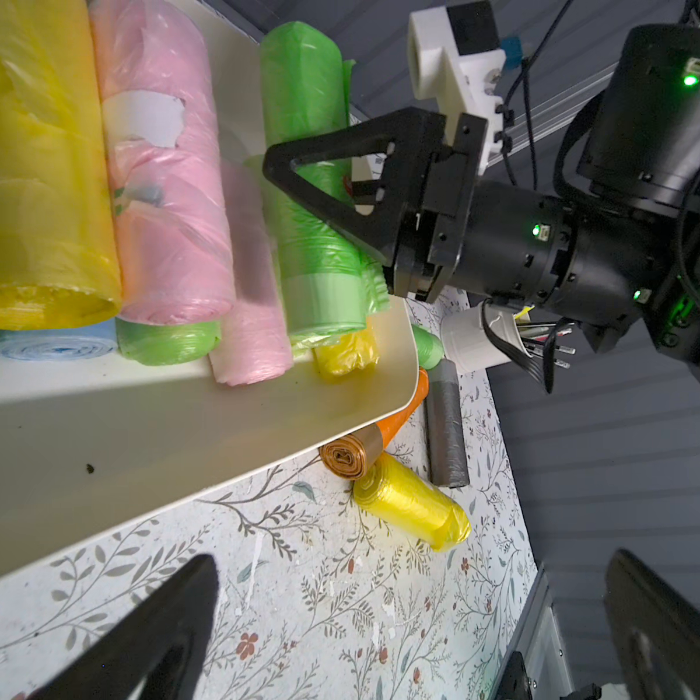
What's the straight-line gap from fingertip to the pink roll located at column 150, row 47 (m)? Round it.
approximately 0.22 m
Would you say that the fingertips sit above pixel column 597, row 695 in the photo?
yes
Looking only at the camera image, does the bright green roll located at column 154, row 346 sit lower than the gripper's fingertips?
no
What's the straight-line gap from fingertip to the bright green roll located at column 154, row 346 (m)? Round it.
approximately 0.18 m
